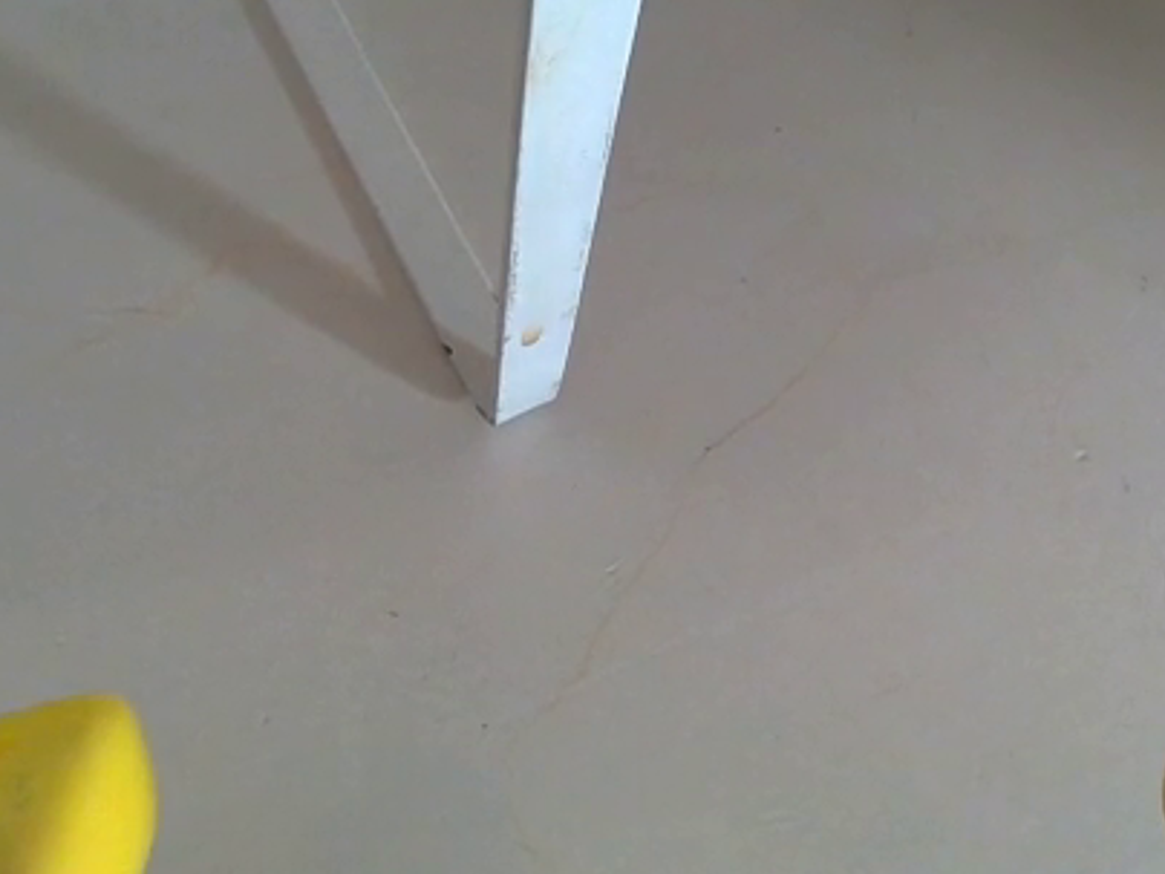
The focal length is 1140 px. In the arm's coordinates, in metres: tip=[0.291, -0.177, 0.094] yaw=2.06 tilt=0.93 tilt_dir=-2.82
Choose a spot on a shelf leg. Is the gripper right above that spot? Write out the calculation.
Shelf leg: pixel (595, 15)
Spot straight below the gripper: (544, 812)
Error right in the image: about -0.009 m, ignoring height (the point only appears right of the landing spot because of the viewpoint)
Error up in the image: about 0.058 m
Image right, in the arm's axes = (cos(yaw), sin(yaw)) = (cos(2.06), sin(2.06)) = (-0.470, 0.883)
Image up, in the arm's axes = (-sin(yaw), cos(yaw)) = (-0.883, -0.470)
Move = error right * image right + error up * image up = -0.009 * (-0.470, 0.883) + 0.058 * (-0.883, -0.470) = (-0.047, -0.035) m
Target = tip + move = (0.291, -0.177) + (-0.047, -0.035) = (0.244, -0.212) m
Distance to move = sqrt((-0.047)^2 + (-0.035)^2) = 0.059 m
Lined up (within 0.02 m)? 0.059 >= 0.02, so no
